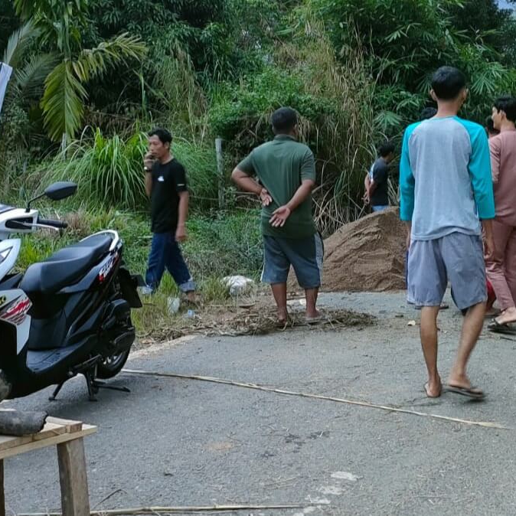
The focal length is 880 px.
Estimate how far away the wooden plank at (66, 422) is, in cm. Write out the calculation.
Edges: (47, 422), (82, 428)
True size ~ 13.1 cm
Apparent size = sqrt((82 - 47)**2 + (428 - 422)**2) = 36 px
Depth = focal length * true size / apparent size = 880 * 13.1 / 36 = 320.2 cm
